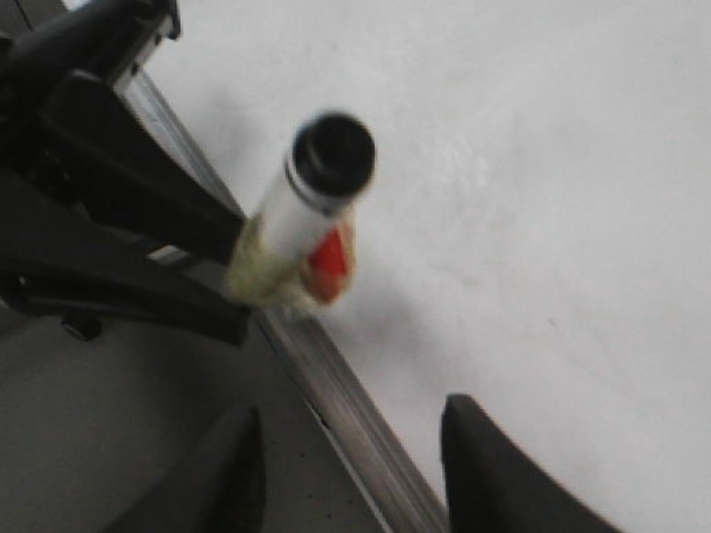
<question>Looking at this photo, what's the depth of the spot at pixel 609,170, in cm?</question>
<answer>22.3</answer>
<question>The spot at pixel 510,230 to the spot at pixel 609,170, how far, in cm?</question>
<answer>3.9</answer>
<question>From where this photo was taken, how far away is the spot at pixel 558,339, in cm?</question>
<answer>22.4</answer>
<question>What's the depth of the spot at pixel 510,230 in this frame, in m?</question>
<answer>0.241</answer>
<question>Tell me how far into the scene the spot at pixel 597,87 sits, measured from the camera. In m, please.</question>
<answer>0.230</answer>
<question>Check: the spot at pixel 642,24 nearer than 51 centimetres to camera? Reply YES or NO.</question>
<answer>YES</answer>
